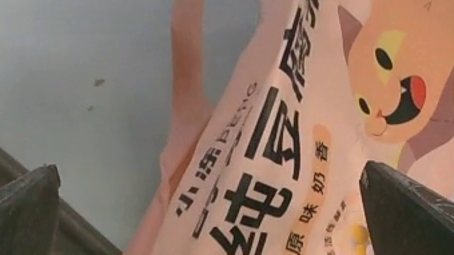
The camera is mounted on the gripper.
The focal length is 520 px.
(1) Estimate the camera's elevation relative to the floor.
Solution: approx. 34.6 cm
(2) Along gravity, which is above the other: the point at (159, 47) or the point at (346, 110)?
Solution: the point at (346, 110)
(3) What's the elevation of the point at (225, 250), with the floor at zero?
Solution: approx. 16.1 cm
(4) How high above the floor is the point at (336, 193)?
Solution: approx. 13.8 cm
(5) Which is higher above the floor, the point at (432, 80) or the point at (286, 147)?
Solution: the point at (286, 147)
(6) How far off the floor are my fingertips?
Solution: approx. 19.8 cm
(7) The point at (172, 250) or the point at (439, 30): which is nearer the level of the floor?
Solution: the point at (439, 30)
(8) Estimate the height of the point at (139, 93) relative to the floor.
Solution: approx. 0.0 cm
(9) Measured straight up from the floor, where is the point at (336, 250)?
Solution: approx. 13.5 cm
